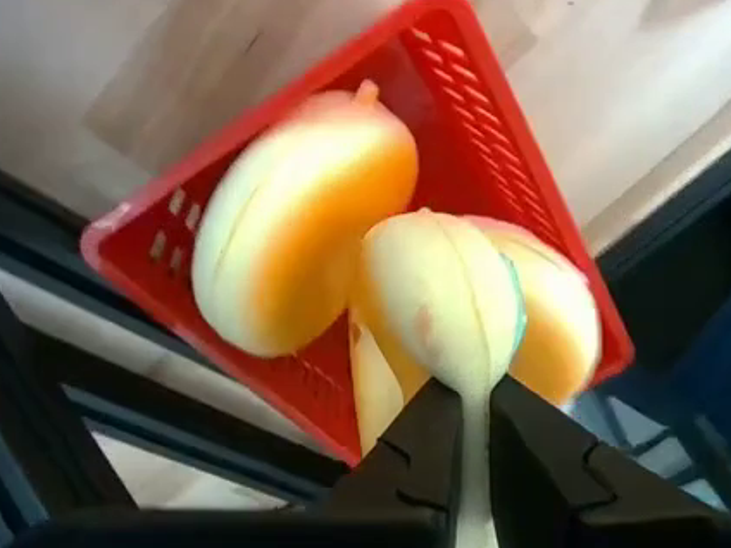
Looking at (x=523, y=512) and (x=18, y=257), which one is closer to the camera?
(x=523, y=512)

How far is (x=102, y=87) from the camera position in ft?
0.588

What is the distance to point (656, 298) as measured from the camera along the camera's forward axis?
0.267 meters

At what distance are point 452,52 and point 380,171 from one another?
38 millimetres

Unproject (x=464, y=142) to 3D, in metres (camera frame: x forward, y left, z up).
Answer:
(0.188, -0.034, 0.045)

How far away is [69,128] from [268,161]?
0.287ft

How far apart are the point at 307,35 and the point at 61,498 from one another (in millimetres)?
142

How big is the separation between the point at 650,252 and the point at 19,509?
0.245 meters

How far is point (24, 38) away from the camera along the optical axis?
0.169 meters

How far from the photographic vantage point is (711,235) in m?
0.252

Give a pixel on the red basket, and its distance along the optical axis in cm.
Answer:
(459, 73), 15.4 cm

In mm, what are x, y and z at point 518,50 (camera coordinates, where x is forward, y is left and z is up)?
(187, -52, 76)

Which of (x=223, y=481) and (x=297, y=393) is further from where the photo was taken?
(x=223, y=481)

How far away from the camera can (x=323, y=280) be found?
15.5 centimetres

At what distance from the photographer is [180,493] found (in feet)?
0.896

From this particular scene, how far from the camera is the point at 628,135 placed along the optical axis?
20.9 cm

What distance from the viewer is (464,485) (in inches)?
3.52

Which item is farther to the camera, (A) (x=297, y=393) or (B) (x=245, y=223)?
(A) (x=297, y=393)
